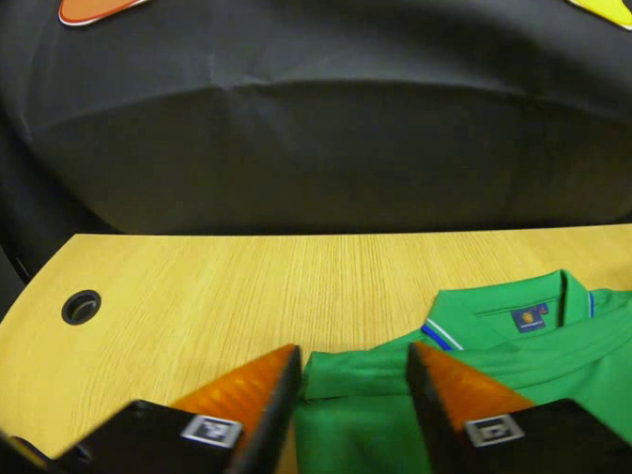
- camera-to-point (x=494, y=26) distance (m): 0.175
- estimated depth of point (x=489, y=309) (m): 0.210
- point (x=504, y=317) observed depth (m): 0.201
- straight-line distance point (x=238, y=343) to point (x=489, y=309) (m): 0.203
- range to point (x=123, y=100) (m): 0.239
- point (x=238, y=343) range from camera (m): 0.211
- point (x=367, y=434) distance to camera (m): 0.138
